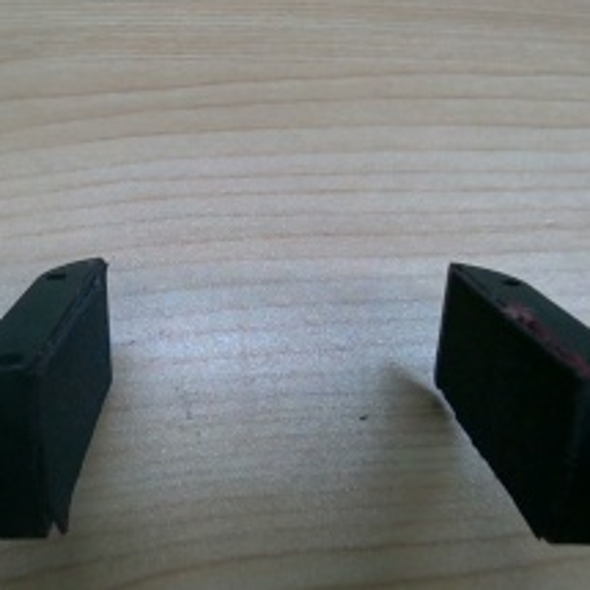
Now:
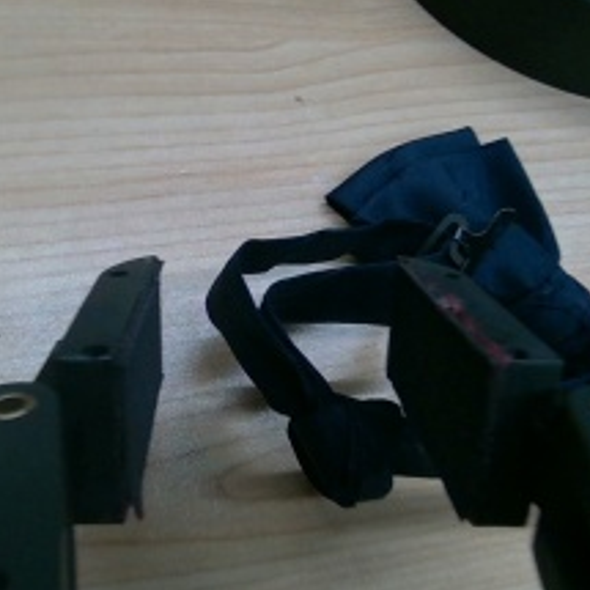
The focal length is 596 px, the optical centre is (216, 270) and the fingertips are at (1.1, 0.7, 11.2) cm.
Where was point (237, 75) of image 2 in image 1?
[588, 104]
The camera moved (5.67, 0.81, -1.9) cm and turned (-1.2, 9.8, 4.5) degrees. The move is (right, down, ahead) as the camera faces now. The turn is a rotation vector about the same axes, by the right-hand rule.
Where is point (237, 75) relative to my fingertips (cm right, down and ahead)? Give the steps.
Match in image 1: (588, 104)
Lens distortion: small
With the camera's turn undone = (588, 104) rotated by (1.2, -9.8, -4.5) degrees = (448, 82)
Parallax in x = 448 - 237 = 211 px
Pixels from centre = 448 - 216 = 232 px
Depth = (focal length × move right - pixels from centre × move ahead) / parallax = (596 × 5.67 - 232 × (-1.9)) / 211 = (3379.32 - (-440.8)) / 211 = 3820.12 / 211 = 18.1 cm
Right of the camera = (x - centre x) × depth / focal length = (237 - 216) × 18.1 / 596 = 0.6 cm
Down from the camera = (y - centre y) × depth / focal length = (75 - 270) × 18.1 / 596 = -5.9 cm
From the fingertips = (right, down, depth) - fingertips = (0.6, -5.9, 18.1) - (1.1, 0.7, 11.2) = (-0.5, -6.6, 6.9) cm
Between the fingers? no
